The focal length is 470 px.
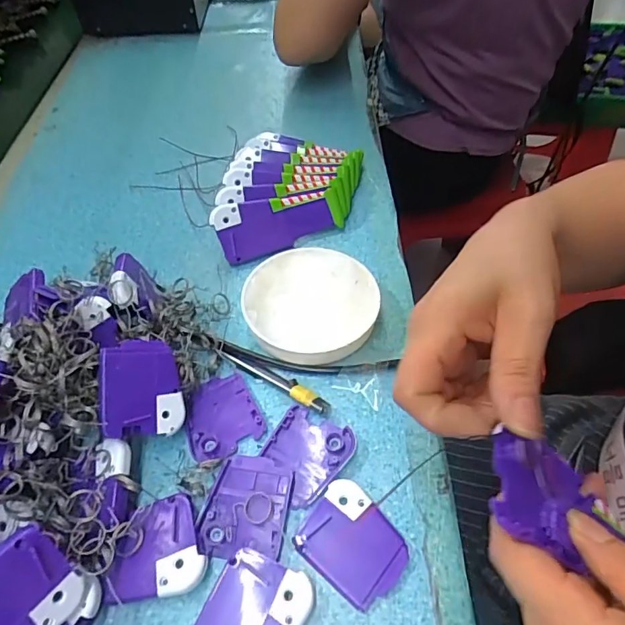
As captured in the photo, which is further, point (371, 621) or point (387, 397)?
point (387, 397)

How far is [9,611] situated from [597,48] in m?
1.411

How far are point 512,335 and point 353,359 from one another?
15.3cm

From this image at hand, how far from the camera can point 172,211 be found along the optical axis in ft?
1.570

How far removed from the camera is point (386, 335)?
37.7 centimetres

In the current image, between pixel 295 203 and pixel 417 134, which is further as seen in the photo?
pixel 417 134

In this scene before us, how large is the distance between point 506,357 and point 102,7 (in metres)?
0.808

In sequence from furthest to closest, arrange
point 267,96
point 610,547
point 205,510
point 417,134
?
point 417,134
point 267,96
point 205,510
point 610,547

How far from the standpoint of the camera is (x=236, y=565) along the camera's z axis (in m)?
0.272

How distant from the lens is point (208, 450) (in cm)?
32.2

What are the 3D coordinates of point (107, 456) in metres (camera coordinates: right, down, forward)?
(-0.129, 0.091, 0.300)

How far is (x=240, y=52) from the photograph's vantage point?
697 mm

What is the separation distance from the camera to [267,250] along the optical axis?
1.432 feet

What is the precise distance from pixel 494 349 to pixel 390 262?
0.217m

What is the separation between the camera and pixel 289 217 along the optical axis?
43.9cm

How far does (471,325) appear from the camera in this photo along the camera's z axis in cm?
22.1

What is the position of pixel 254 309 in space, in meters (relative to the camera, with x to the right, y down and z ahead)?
(-0.046, -0.002, 0.375)

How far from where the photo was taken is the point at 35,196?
49.5cm

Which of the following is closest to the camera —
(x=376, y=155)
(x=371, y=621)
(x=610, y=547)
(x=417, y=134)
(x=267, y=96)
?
(x=610, y=547)

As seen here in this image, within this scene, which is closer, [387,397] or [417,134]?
[387,397]

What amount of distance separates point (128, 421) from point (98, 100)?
1.565ft

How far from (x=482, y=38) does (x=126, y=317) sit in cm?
58.1

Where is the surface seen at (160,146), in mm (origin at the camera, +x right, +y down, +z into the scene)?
(-174, -190, 537)
